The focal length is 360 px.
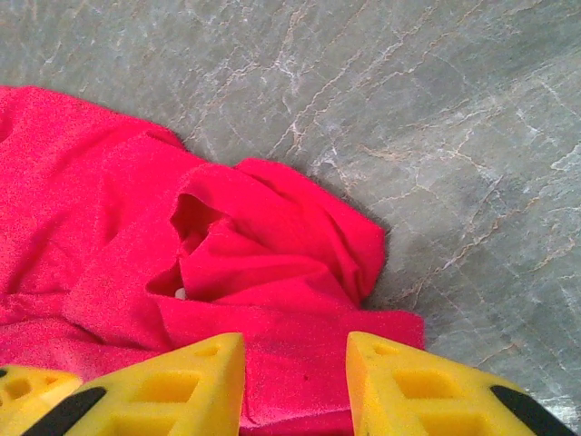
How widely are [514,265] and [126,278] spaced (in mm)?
237

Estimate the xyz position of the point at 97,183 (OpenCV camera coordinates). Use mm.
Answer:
(-168, -27, 301)

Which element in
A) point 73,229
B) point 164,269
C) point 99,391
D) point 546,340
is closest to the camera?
point 99,391

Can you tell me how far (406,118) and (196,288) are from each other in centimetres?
15.3

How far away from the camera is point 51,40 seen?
1.160 ft

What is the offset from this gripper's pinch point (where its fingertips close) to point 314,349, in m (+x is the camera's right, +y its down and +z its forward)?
(0.009, 0.028, 0.072)

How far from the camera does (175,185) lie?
254mm

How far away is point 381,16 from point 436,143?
0.08 m

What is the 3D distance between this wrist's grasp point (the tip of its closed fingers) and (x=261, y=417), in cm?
9.8

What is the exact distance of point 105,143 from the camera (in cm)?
30.2

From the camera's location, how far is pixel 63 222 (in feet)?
1.10

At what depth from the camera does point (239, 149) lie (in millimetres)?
247

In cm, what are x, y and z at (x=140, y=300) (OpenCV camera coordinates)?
(-10.2, 5.6, 23.3)

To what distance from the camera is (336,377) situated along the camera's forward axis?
15.7cm

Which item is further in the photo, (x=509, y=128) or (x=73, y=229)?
(x=73, y=229)

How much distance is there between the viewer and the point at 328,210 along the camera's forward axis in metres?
0.20

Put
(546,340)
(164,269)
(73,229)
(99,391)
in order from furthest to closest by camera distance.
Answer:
(73,229) → (164,269) → (546,340) → (99,391)

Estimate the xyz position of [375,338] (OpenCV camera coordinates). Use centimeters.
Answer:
(1.9, 3.0, 8.5)

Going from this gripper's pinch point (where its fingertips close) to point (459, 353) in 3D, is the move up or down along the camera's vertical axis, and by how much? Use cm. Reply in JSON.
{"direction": "down", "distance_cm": 3.7}

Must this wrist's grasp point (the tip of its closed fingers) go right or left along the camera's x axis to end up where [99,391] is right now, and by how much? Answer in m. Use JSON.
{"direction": "left", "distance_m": 0.035}

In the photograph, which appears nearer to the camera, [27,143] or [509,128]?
[509,128]

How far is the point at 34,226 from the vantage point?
0.34 meters

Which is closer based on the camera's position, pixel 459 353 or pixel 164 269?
pixel 459 353

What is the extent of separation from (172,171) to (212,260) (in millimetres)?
94

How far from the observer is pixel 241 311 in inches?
7.27

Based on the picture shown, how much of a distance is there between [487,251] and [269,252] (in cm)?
11.5

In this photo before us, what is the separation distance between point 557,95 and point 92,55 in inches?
14.11
